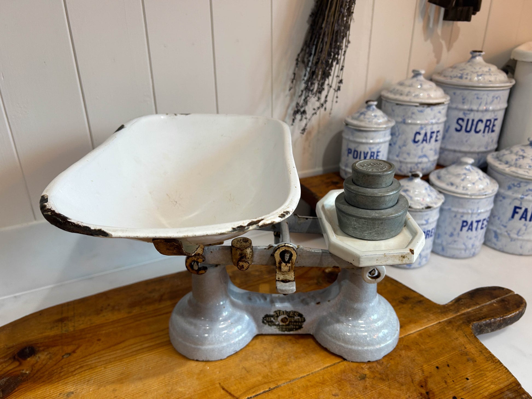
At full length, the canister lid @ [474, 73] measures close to 126 mm.
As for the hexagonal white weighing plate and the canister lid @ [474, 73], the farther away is the canister lid.
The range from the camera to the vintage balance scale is 658 mm.
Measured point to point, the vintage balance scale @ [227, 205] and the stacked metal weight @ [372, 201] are 173 mm apart.
